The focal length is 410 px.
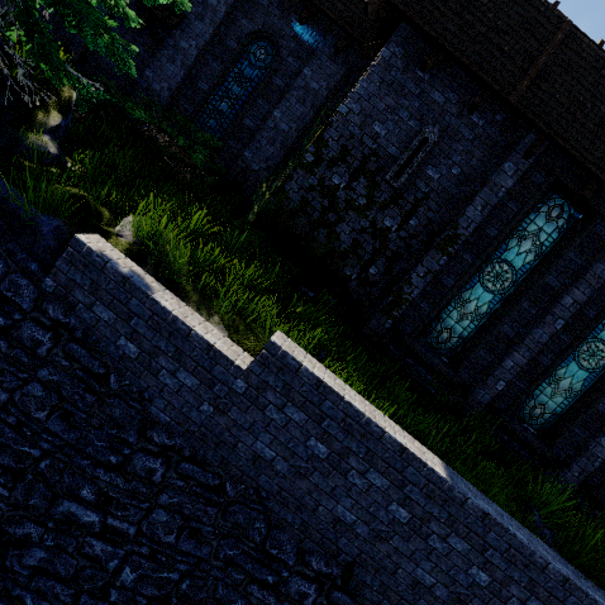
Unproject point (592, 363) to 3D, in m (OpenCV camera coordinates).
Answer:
(7.08, 1.49, 9.38)

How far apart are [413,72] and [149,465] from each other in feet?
30.6

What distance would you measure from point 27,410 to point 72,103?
6.31m

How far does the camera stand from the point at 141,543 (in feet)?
20.5

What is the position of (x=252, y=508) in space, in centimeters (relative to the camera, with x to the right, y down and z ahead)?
(-71, 303, 614)

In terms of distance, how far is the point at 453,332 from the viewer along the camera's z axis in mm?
9767

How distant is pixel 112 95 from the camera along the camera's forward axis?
463 inches

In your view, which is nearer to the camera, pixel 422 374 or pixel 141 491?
pixel 141 491

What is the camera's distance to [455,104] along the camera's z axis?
887 cm

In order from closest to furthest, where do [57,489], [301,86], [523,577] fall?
1. [523,577]
2. [57,489]
3. [301,86]

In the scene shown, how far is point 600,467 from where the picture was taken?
9.54 m

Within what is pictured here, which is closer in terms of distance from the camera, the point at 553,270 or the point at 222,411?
the point at 222,411

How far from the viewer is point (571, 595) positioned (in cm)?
563

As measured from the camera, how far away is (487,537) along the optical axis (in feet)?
18.6

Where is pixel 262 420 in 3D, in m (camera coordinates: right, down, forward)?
(-0.54, 1.68, 5.89)

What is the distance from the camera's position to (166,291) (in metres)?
6.22

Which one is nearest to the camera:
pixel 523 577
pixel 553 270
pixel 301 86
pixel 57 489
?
pixel 523 577

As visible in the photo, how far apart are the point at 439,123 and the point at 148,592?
33.8 feet

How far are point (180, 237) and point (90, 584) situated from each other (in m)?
5.31

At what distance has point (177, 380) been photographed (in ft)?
19.6

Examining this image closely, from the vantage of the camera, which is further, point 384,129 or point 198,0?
point 198,0

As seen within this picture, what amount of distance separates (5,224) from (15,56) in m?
2.50

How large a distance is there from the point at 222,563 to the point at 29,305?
183 inches
